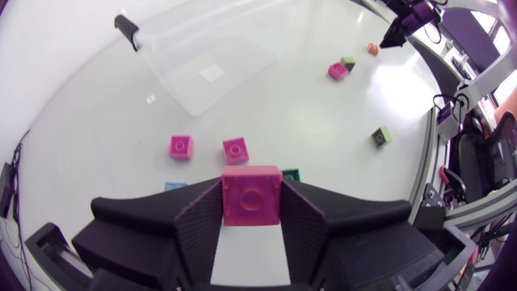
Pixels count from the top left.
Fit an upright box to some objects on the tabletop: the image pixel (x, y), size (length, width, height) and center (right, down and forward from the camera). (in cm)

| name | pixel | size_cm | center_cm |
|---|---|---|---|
| green toy block | [381, 137] | [3.0, 1.6, 3.2] | [22.6, -0.9, 28.4] |

